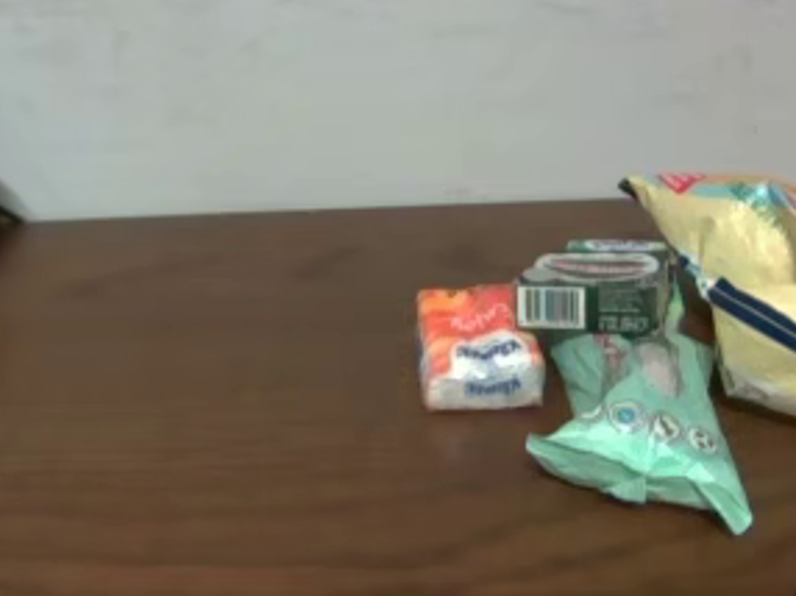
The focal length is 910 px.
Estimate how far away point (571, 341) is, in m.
0.403
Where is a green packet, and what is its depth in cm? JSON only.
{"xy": [638, 449], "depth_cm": 33.8}
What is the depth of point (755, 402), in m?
0.411
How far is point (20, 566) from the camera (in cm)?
34.1
